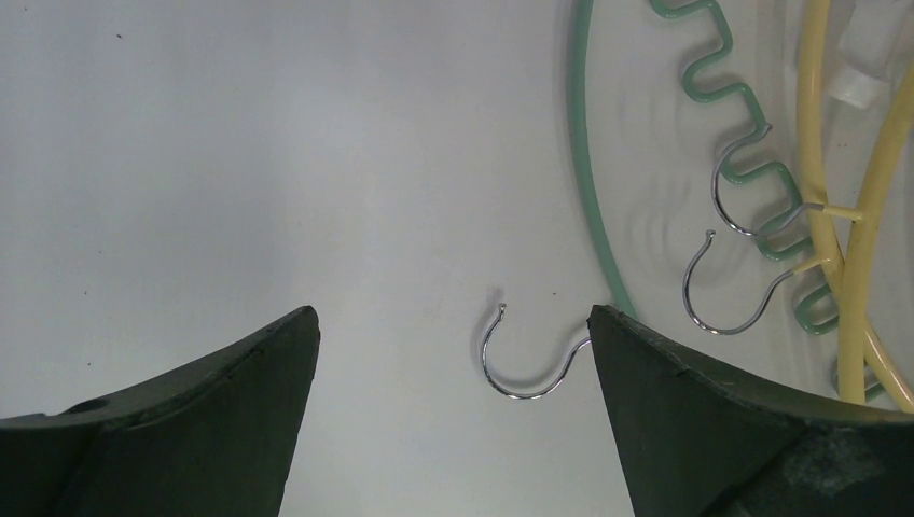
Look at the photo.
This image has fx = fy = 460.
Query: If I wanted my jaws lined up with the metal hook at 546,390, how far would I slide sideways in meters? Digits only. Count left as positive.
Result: -0.050
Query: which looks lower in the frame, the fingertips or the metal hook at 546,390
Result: the metal hook at 546,390
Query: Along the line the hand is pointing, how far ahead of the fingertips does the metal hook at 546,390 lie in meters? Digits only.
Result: 0.026
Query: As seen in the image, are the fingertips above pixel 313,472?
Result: yes
